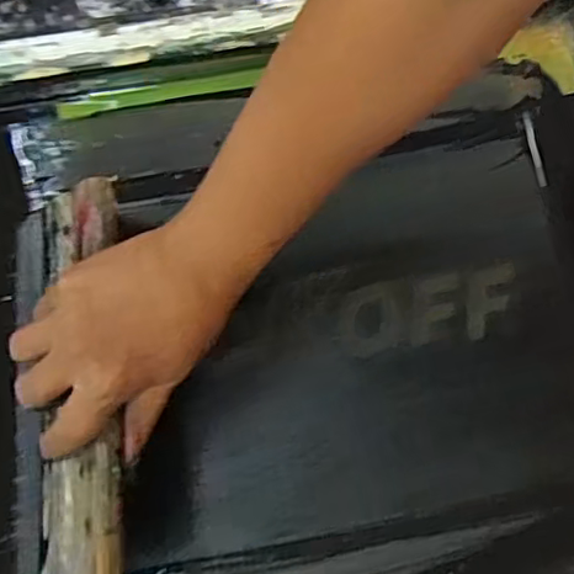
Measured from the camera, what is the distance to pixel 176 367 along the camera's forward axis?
43.4cm

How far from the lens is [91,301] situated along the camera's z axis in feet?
1.354

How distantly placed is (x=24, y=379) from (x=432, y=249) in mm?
264

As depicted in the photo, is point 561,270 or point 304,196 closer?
point 304,196

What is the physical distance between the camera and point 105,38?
50.9 cm

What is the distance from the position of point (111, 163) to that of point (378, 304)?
21.8 cm

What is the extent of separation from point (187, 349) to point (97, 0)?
306 millimetres

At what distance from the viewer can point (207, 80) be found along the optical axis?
539 mm

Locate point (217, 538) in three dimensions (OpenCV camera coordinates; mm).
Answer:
(-40, 151, 490)

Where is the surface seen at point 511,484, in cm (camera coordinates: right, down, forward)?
(14.4, 12.4, 47.9)

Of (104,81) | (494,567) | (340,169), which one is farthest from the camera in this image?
(104,81)

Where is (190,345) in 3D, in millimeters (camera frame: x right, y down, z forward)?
(-53, 31, 431)

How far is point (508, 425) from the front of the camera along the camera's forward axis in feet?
1.589

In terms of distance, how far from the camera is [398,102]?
338mm

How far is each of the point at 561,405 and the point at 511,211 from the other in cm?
13.3

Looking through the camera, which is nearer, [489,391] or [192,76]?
[489,391]

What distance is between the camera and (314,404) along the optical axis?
49.6 centimetres

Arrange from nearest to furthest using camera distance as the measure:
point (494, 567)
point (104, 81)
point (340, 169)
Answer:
point (340, 169) < point (494, 567) < point (104, 81)

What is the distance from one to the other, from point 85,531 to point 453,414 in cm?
22.9

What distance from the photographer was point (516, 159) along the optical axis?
1.649ft

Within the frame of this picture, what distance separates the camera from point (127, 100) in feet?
1.774

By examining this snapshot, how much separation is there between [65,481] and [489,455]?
0.258 m

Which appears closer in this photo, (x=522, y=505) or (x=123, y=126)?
(x=522, y=505)
